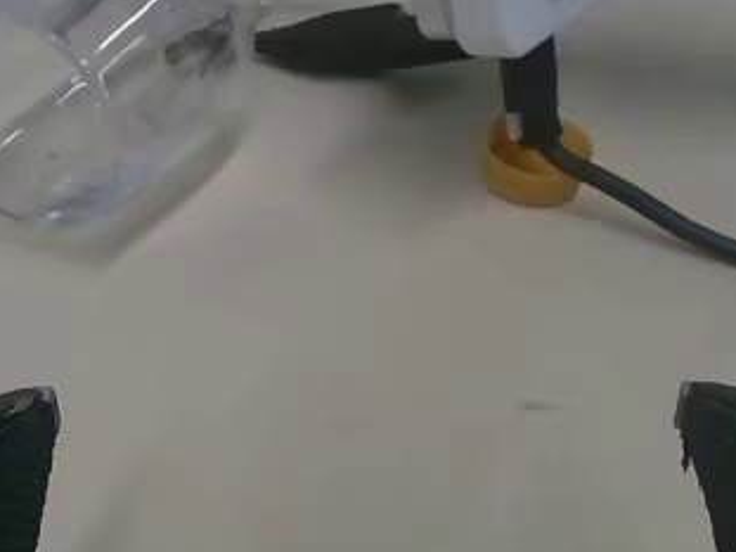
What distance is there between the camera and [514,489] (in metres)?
0.184

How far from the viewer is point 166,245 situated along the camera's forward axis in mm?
244

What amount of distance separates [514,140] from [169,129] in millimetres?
94

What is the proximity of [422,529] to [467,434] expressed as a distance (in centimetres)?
2.7

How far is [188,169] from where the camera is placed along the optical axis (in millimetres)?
272

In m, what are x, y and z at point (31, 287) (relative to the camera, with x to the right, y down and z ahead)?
(-0.084, 0.003, 0.228)

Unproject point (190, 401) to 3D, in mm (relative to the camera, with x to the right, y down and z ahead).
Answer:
(-39, 27, 199)

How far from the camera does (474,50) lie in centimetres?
21.9

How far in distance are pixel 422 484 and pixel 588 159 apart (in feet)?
0.410

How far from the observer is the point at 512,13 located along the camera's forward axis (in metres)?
0.212

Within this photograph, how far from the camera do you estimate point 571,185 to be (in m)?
0.262

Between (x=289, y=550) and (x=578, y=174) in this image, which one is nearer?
(x=289, y=550)

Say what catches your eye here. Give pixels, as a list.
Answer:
- glass (88, 88)

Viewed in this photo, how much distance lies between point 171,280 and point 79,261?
0.084 ft

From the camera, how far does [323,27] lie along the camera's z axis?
1.022 feet

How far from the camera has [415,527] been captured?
0.177m

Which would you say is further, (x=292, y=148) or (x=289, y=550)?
(x=292, y=148)
